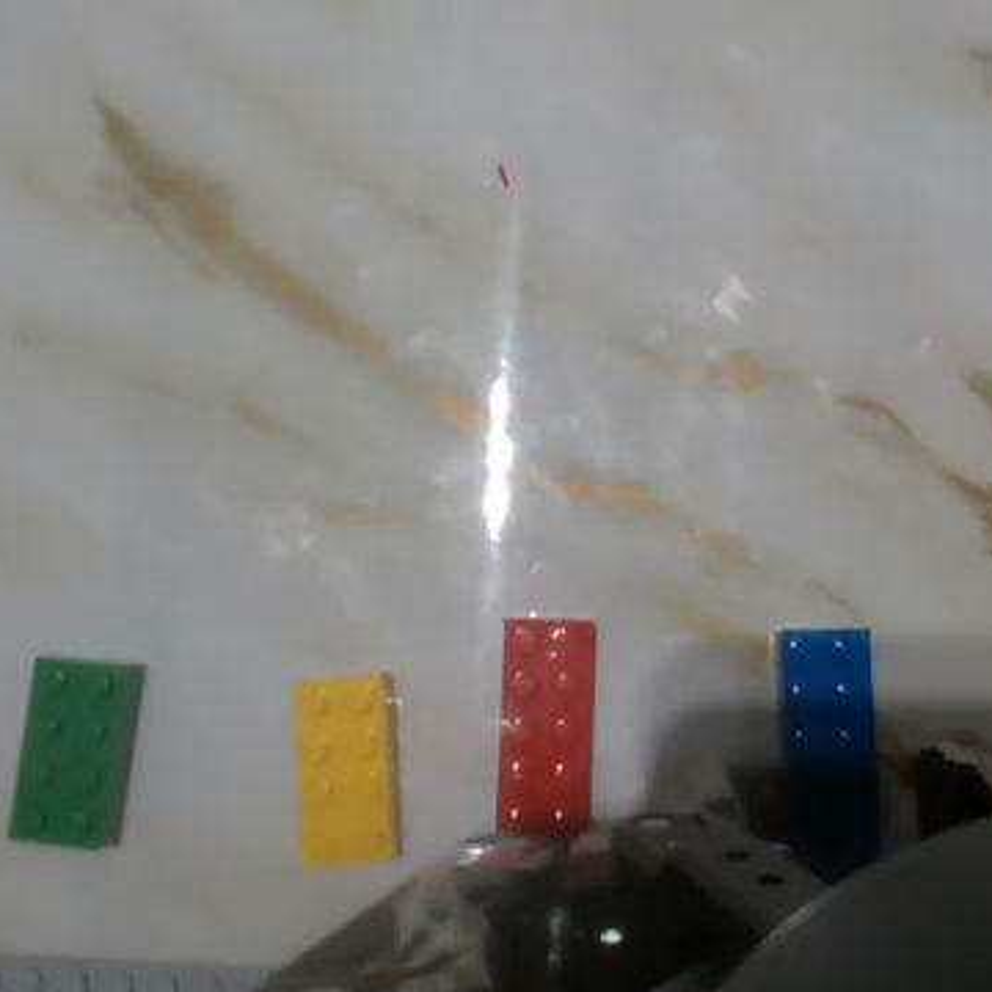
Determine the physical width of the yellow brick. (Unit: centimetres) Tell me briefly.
Around 1.7 centimetres across.
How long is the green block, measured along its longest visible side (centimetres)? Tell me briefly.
It measures roughly 3.2 centimetres.
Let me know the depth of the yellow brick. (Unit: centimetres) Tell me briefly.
Roughly 22.1 centimetres from the viewpoint.
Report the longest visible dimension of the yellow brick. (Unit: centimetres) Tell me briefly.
It comes to about 3.2 centimetres.
